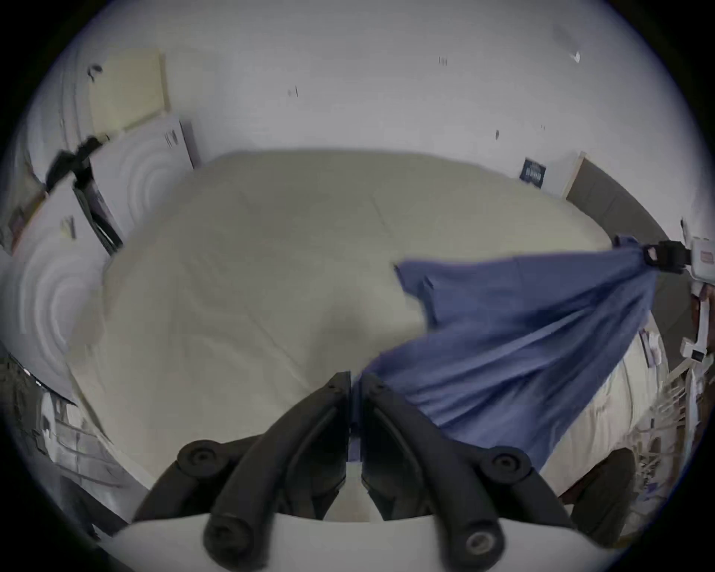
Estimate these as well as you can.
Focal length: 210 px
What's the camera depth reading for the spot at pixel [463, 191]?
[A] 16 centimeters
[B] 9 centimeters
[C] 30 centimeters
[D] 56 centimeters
[D]
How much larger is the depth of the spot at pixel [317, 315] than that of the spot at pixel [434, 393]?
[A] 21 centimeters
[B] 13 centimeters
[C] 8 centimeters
[C]
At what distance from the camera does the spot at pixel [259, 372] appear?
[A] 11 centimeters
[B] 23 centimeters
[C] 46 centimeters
[B]
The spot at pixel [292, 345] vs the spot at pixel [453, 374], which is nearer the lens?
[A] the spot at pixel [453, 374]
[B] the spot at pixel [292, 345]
[A]
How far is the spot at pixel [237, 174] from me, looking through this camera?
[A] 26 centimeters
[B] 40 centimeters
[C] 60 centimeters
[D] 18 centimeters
[C]
